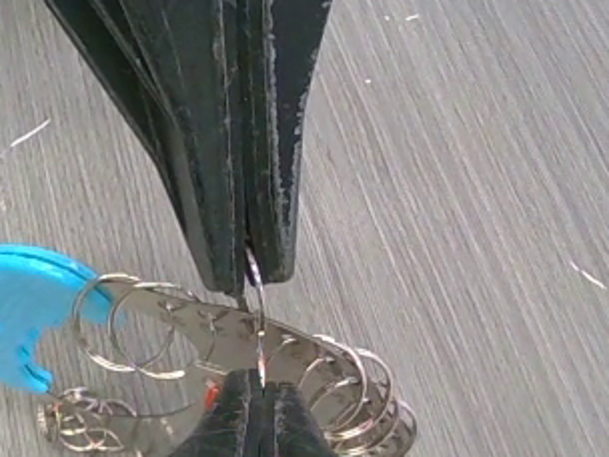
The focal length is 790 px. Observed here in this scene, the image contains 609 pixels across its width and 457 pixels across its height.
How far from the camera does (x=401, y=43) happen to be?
47.2cm

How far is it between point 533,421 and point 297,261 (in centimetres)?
13.4

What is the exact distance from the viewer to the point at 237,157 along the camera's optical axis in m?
0.13

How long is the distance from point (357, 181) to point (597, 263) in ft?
0.46

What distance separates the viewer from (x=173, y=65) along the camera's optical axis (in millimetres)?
118

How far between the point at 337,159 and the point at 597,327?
160mm

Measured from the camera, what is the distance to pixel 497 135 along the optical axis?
456mm

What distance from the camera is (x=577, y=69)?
0.51 m

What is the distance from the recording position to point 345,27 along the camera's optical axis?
465 millimetres

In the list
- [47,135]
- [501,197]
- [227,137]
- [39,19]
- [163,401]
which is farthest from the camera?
[501,197]

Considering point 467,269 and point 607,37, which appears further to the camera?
point 607,37

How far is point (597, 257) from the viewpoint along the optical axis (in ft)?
1.42

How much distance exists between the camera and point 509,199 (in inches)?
17.06

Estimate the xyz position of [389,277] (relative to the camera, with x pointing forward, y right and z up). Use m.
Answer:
(0.383, 0.041, -0.024)

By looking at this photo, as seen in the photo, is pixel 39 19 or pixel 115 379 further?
pixel 39 19

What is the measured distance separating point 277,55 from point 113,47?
0.05m

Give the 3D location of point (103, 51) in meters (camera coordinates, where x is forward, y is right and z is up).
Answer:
(0.156, -0.040, 0.034)

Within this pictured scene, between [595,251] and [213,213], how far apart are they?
1.129 ft

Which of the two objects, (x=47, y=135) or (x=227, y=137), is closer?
(x=227, y=137)

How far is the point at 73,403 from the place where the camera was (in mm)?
295

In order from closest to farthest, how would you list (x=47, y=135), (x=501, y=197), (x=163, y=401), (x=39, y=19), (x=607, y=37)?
(x=163, y=401)
(x=47, y=135)
(x=39, y=19)
(x=501, y=197)
(x=607, y=37)

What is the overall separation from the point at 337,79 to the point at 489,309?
0.494ft

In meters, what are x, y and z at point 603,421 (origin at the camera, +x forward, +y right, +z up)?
(0.376, 0.145, -0.094)
